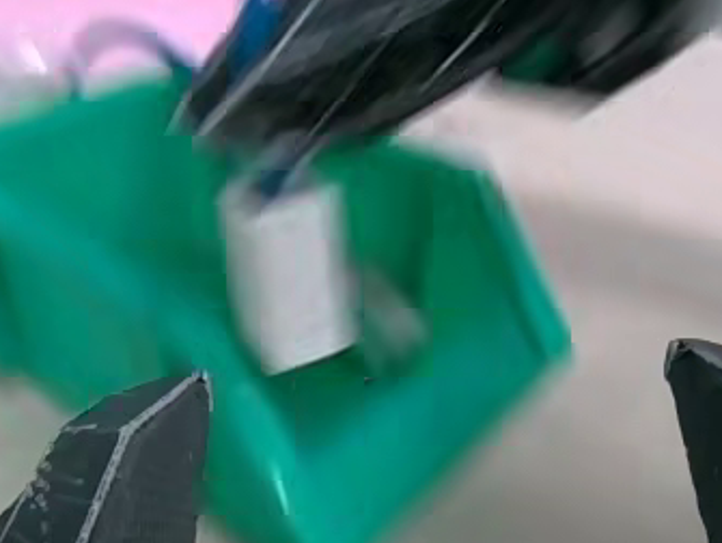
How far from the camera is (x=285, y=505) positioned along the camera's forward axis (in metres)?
0.190

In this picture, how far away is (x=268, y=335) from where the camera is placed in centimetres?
20.3

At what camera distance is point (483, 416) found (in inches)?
9.30

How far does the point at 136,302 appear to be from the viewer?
0.656 feet

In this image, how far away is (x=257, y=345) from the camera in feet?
0.678

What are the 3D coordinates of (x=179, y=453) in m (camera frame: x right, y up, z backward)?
(-0.019, -0.019, -0.088)

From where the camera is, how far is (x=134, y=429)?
3.00 inches

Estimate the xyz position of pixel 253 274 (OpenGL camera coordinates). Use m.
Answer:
(-0.024, -0.001, -0.194)

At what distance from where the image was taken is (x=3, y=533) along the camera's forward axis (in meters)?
0.064

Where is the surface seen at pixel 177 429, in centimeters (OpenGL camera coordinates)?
(-1.9, -1.7, -8.8)

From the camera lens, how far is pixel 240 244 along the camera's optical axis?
18.9 cm

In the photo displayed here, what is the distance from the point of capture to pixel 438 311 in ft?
0.879
